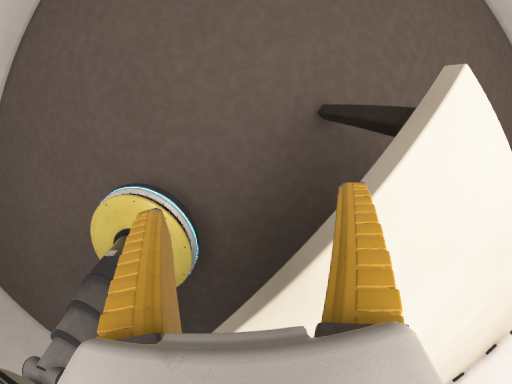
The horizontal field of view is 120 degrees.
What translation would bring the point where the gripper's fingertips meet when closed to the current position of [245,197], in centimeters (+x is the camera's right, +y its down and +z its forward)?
(-4.2, 0.9, 88.7)

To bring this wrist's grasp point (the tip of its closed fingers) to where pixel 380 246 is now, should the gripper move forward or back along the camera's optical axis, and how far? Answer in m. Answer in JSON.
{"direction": "back", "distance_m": 0.084}

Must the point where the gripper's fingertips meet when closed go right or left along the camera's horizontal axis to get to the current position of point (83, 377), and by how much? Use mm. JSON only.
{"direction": "left", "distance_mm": 35}

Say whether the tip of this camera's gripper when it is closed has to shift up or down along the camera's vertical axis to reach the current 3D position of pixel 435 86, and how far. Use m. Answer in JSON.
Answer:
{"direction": "up", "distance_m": 0.153}

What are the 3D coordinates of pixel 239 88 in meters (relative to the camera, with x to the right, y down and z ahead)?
(-0.065, -0.406, 0.900)

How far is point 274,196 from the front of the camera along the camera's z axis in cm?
105.4

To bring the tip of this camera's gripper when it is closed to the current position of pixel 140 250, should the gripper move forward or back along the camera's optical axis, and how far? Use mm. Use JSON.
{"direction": "back", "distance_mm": 60}

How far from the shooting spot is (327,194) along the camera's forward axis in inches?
41.39

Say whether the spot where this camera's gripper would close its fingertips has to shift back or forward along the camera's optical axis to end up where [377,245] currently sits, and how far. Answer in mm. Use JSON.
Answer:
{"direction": "back", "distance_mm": 83}

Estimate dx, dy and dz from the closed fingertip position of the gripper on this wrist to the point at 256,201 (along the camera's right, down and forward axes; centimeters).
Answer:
(0.6, 2.6, 89.4)

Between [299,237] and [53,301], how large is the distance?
6.514 ft

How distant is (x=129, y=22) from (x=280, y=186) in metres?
0.998

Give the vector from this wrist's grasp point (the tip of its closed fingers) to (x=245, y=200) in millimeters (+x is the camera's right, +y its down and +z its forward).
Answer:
(-42, 22, 892)

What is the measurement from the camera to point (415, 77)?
2.824 ft

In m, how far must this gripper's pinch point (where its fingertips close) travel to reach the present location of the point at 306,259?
0.161

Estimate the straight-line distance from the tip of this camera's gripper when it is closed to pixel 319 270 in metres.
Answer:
0.164

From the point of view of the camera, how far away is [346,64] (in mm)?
859

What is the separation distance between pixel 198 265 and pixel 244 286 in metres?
0.267

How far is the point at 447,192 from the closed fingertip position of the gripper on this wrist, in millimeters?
266

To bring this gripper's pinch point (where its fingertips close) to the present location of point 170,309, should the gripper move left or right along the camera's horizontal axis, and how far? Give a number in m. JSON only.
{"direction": "left", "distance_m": 0.031}
